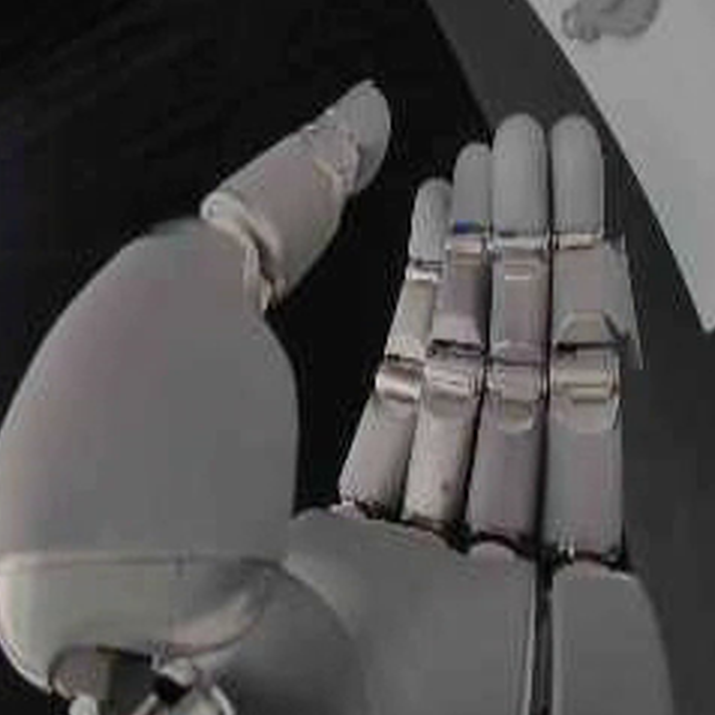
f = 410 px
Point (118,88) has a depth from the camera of 36 inches.
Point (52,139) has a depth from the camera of 36 inches.
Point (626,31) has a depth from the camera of 6 inches.
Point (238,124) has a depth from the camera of 33 inches.
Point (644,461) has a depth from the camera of 12 inches.
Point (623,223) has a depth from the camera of 10 inches.
